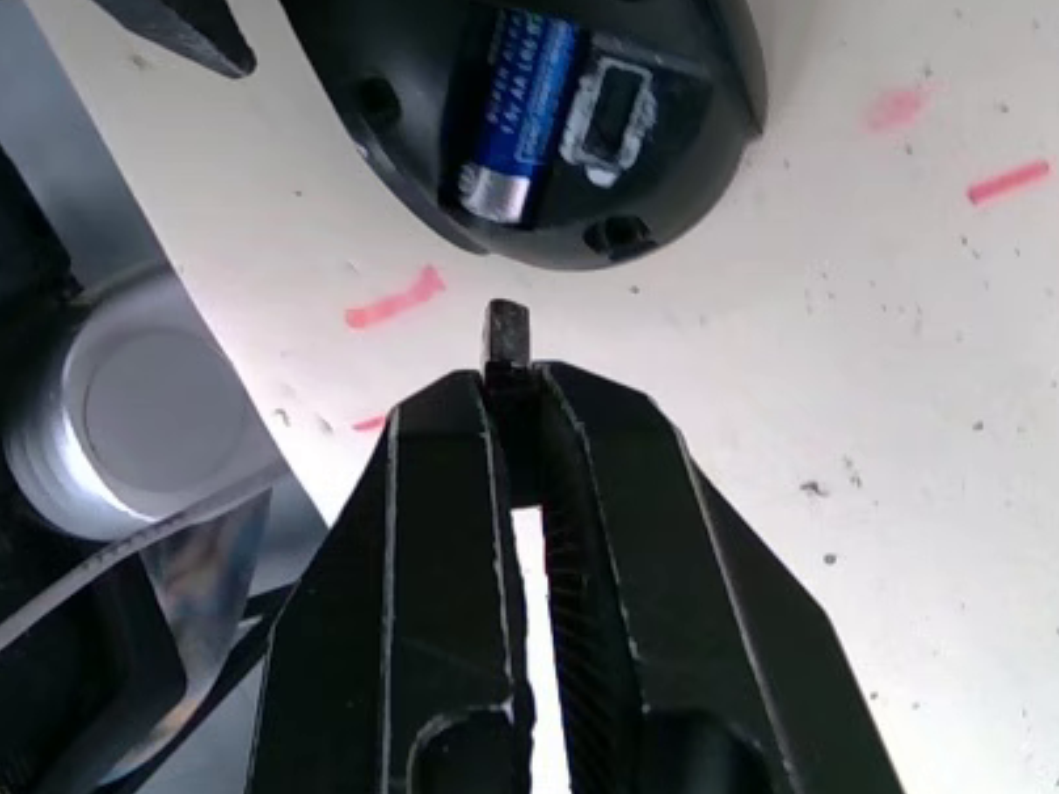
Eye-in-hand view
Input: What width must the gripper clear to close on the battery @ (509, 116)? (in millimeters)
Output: about 10mm
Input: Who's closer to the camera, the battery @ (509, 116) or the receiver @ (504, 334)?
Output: the receiver
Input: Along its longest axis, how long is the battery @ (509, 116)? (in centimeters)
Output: about 3.1cm
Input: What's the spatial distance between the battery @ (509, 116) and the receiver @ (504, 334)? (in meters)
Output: about 0.053m
